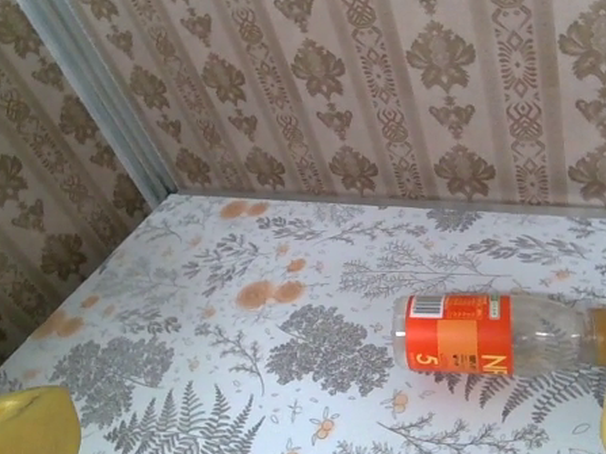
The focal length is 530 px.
Operator: Along the line the hand is pointing, how far ahead of the fingertips does the label lie in centimeters?
Robot: 23.5 cm
Operator: Which way to the label from the tool tip, left or right?
Robot: right
